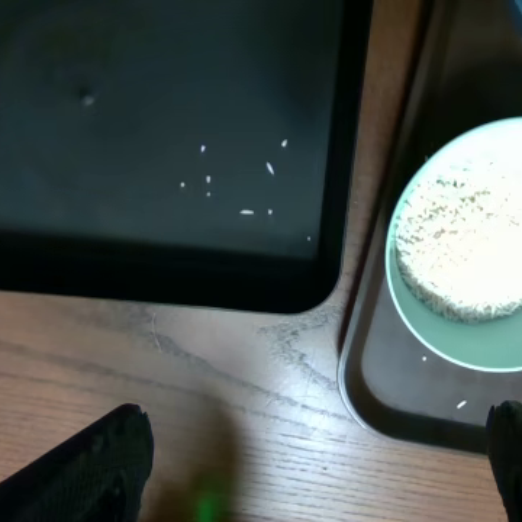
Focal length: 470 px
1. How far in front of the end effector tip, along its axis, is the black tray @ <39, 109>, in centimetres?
Around 17.4 centimetres to go.
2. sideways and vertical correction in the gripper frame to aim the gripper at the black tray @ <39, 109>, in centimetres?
The in-plane displacement from the gripper axis to the black tray @ <39, 109> amounts to 13.9 centimetres left and 3.8 centimetres up.
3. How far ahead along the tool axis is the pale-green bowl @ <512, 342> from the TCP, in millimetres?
Looks like 131 millimetres.
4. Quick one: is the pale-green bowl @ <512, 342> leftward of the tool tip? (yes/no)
No.
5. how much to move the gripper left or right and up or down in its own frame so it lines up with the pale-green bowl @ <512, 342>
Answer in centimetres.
Move the gripper 10.4 centimetres right and 7.4 centimetres down.
